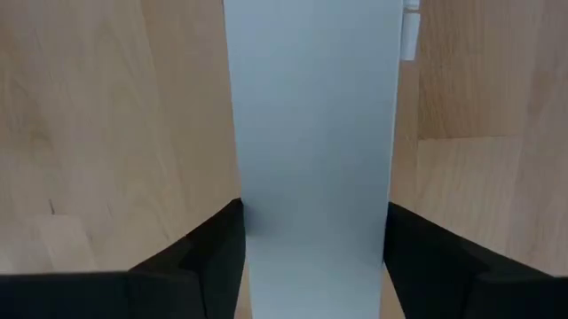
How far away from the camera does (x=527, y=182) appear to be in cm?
13.4

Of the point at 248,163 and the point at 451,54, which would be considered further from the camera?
the point at 451,54

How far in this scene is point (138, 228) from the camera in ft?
0.64

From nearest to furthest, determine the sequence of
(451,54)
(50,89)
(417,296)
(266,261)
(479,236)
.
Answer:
1. (417,296)
2. (266,261)
3. (451,54)
4. (479,236)
5. (50,89)

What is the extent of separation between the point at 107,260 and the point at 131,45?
155 millimetres

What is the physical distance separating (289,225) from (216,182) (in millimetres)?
85

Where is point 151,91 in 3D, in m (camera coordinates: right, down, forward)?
(-0.076, -0.039, 0.163)

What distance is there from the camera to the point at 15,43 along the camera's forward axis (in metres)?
0.17

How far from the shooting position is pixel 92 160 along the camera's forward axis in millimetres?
187

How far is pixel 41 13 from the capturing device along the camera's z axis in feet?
0.54

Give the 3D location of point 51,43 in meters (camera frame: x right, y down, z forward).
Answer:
(-0.138, -0.069, 0.168)

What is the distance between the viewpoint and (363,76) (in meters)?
0.08

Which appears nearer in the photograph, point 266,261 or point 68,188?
point 266,261

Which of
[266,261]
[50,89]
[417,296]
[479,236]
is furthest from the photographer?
[50,89]

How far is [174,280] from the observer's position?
0.161ft

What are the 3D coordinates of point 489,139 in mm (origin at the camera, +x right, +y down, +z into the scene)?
(94, -9, 132)

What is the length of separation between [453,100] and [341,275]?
0.09 metres

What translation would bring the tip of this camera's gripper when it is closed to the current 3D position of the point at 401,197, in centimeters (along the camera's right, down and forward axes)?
(5.0, 0.1, 4.0)

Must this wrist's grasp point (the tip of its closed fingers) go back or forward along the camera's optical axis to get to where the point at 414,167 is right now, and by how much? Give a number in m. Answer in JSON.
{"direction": "forward", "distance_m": 0.034}

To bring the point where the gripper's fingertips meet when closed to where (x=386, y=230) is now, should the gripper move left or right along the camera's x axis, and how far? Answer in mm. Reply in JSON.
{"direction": "right", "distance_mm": 22}

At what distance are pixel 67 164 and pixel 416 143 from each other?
218 millimetres

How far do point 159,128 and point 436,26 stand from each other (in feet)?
0.50

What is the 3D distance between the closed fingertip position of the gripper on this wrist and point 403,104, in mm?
69

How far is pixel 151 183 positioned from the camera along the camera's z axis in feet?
0.60

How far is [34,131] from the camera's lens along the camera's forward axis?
19.1 cm

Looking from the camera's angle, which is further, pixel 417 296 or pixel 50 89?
pixel 50 89

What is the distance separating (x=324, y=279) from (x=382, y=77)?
0.231 ft
